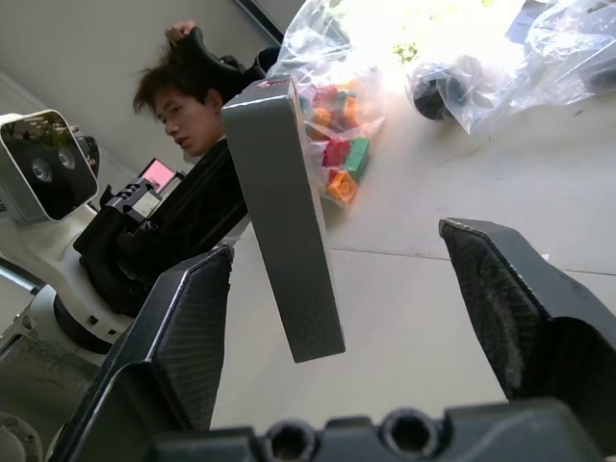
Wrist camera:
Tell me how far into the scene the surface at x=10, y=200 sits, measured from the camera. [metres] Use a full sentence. The surface at x=10, y=200 lies at roughly 0.138 metres from the camera.
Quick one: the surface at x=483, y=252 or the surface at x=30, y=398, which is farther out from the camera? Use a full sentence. When the surface at x=30, y=398 and the surface at x=483, y=252 are compared by camera distance, the farther is the surface at x=30, y=398.
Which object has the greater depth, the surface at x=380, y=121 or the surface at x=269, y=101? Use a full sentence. Of the surface at x=380, y=121 and the surface at x=269, y=101, the one with the larger depth is the surface at x=380, y=121.
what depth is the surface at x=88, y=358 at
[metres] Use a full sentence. Relative to the camera, the surface at x=88, y=358 sits at a depth of 0.170 metres.
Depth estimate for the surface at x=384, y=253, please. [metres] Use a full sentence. Looking through the camera, the surface at x=384, y=253 is about 0.347 metres away.
